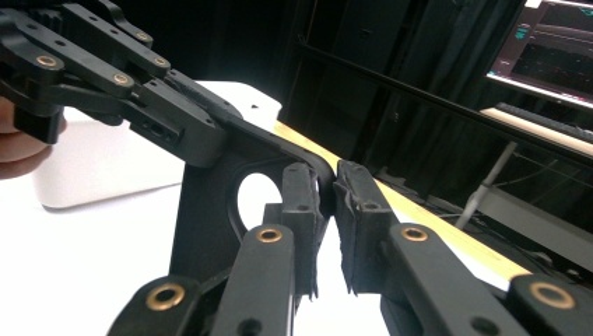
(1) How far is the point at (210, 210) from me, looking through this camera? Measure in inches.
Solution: 5.7 inches
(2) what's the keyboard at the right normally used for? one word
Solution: typing
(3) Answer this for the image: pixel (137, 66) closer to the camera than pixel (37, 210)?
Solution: yes
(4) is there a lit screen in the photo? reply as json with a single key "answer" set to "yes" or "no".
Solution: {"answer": "yes"}
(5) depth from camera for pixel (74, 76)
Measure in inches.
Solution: 4.5 inches
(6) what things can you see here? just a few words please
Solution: black grippers, black piece with oval hole, white plastic object, fingers, monitor, dark curtain
